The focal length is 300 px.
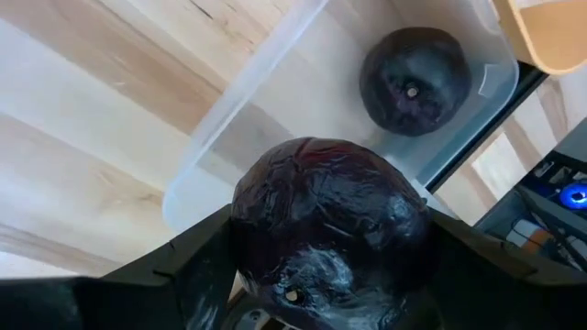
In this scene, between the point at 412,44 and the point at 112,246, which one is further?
the point at 112,246

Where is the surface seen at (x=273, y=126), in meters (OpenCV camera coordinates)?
(-0.016, -0.029, 0.208)

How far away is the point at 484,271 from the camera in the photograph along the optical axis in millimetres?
68

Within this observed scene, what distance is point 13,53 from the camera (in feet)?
0.48

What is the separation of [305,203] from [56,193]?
0.18 m

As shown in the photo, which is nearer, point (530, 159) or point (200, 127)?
point (200, 127)

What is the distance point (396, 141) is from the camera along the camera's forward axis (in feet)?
0.75

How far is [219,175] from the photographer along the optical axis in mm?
212

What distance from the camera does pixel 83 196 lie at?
0.19m

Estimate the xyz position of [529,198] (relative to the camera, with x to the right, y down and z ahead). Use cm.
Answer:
(104.2, 14.0, 131.6)

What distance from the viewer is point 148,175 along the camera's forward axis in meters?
0.20

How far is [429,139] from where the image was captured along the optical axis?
21.0 centimetres

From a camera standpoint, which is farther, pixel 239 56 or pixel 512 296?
pixel 239 56

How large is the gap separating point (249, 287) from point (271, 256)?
15mm

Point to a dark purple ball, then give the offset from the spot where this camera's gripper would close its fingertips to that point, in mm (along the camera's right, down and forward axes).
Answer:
(326, 220), offset (-3, -5, -33)

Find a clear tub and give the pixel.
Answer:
(274, 119)

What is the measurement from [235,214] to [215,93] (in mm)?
118

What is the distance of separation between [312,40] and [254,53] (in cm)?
3.8

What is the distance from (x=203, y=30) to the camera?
168 mm
